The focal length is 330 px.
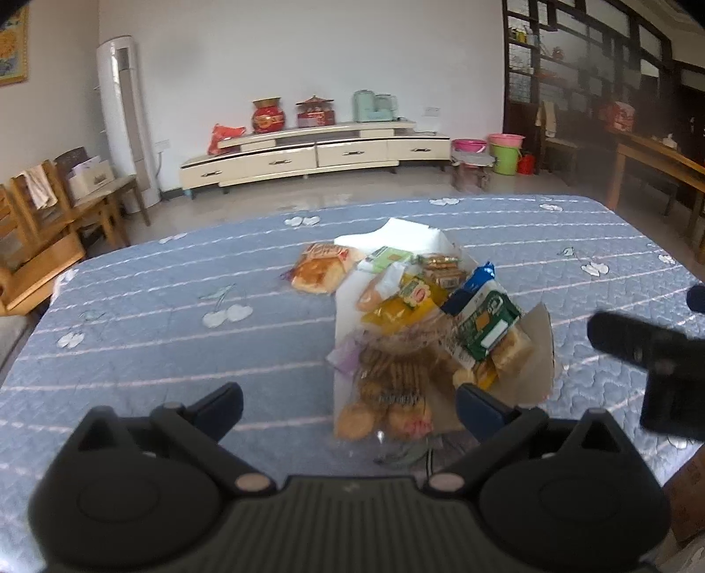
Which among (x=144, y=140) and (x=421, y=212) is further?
(x=144, y=140)

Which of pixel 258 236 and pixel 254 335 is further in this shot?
pixel 258 236

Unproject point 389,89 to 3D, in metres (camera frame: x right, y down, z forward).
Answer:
(0.309, -1.737, 2.177)

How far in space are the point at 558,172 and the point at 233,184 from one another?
2959 mm

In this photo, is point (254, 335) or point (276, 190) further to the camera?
point (276, 190)

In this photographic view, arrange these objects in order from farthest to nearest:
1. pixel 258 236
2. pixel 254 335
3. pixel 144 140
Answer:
pixel 144 140 → pixel 258 236 → pixel 254 335

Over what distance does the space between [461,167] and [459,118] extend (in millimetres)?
890

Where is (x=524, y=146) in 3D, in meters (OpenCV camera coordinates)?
(1.607, -1.508, 2.474)

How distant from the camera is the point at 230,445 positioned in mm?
237

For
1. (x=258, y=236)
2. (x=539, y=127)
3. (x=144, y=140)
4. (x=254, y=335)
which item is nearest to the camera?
(x=254, y=335)

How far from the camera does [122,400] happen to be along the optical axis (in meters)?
0.271

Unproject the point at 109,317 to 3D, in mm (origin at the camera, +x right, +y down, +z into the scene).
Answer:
(-348, 12, 383)

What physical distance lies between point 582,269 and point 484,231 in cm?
18.1

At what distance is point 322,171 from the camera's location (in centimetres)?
234.2

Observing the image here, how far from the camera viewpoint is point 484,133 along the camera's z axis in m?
2.454

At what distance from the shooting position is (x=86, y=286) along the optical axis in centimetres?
46.2

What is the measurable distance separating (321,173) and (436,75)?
1299 millimetres

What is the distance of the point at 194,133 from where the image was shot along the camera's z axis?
7.120 ft

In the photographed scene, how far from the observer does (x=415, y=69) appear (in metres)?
2.082

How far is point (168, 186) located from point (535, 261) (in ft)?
9.320

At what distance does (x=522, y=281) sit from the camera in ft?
1.312

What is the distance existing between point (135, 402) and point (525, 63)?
3.501 metres

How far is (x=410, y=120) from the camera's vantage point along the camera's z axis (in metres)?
2.269
